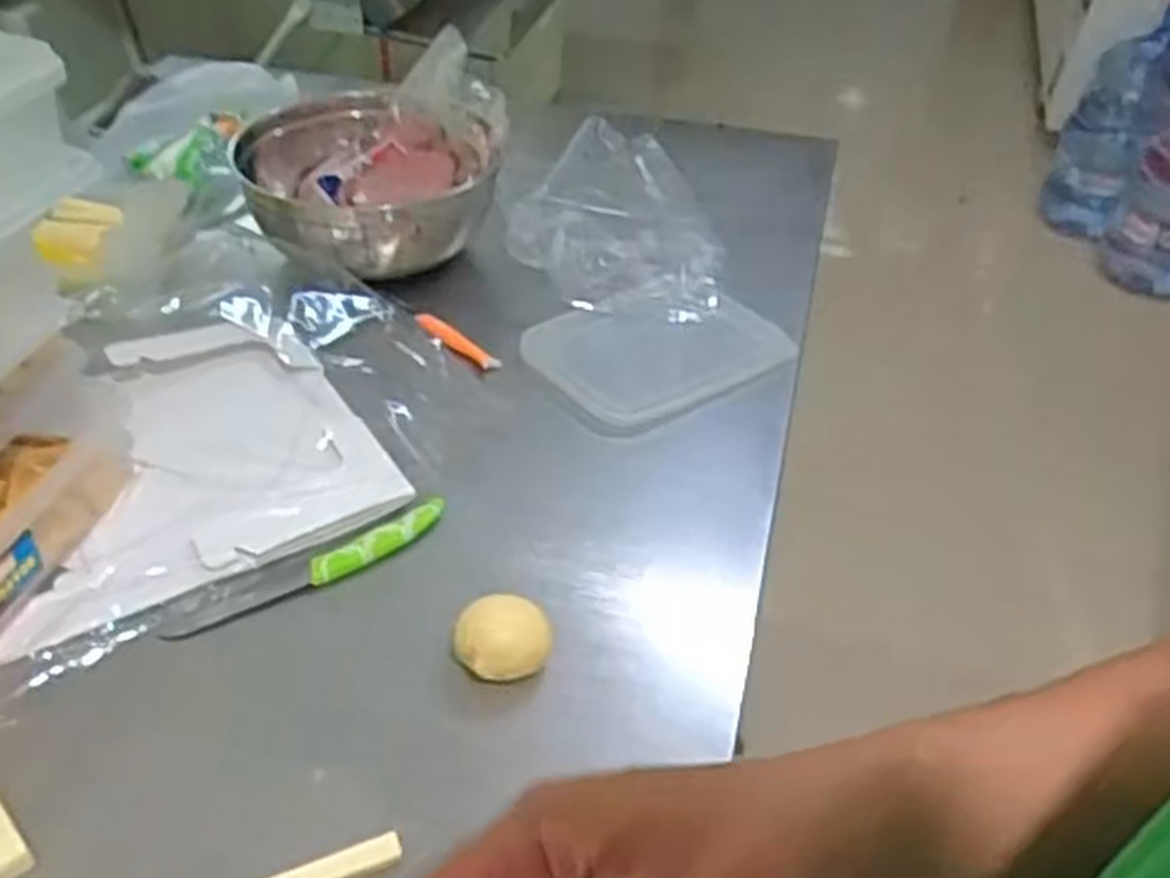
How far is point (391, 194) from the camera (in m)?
0.93
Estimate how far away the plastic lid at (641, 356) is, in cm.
87.6
